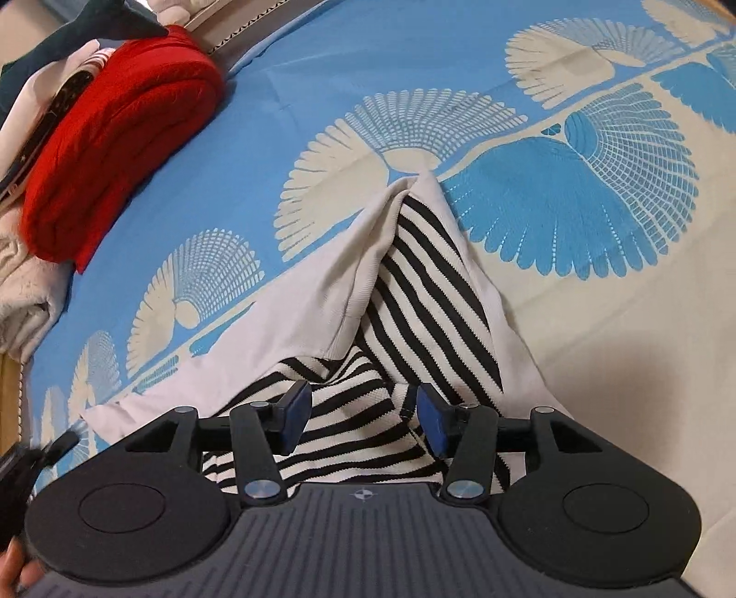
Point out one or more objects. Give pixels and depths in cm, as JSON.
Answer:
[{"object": "small garment", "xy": [414, 295], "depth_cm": 23.5}, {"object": "bedsheet", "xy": [322, 69], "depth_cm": 42.5}, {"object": "folded red knit", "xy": [115, 138], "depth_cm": 45.0}]

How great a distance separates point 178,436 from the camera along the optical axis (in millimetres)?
72

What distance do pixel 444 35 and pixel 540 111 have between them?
0.685 feet

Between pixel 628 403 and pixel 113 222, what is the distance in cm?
88.6

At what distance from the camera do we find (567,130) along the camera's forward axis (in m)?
0.24

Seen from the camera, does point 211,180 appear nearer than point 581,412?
No

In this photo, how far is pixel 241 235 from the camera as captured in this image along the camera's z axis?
0.37 metres

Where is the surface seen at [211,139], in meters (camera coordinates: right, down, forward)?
(-0.269, -0.296, 0.504)

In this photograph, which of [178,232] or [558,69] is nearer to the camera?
[558,69]

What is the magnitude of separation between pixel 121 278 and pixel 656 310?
710 mm

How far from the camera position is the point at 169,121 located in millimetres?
496

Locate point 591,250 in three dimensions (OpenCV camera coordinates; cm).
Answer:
(16.1, -4.3, 20.6)

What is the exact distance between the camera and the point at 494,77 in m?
0.29

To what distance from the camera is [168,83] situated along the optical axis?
43.7 cm

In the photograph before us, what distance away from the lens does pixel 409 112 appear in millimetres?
320

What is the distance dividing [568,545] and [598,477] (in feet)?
0.07

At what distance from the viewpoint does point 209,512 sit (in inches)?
1.87

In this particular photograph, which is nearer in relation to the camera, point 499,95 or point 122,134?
point 499,95
